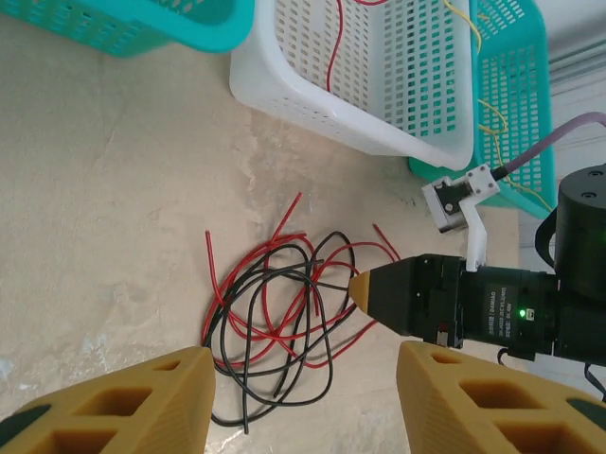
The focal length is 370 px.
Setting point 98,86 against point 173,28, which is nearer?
point 173,28

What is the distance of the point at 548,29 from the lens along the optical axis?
0.756 metres

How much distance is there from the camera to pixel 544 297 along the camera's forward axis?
9.16 inches

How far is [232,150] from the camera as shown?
313 mm

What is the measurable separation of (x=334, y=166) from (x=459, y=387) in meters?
0.338

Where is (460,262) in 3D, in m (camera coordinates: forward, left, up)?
(0.254, -0.112, -0.026)

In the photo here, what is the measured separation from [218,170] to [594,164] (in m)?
0.744

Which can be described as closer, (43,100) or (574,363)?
(43,100)

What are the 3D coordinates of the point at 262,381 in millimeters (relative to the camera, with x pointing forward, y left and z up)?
(309, 31, -132)

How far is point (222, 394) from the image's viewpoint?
285 millimetres

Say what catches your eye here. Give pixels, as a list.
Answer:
- cables [285, 303]

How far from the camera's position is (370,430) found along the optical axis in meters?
0.389

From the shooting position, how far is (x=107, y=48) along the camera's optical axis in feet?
0.798

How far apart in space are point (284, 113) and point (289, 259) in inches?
5.13

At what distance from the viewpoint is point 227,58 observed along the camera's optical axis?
12.57 inches

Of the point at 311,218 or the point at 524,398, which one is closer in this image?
the point at 524,398

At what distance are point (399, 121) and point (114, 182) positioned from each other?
30.8 centimetres

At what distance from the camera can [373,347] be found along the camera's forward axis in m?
0.405
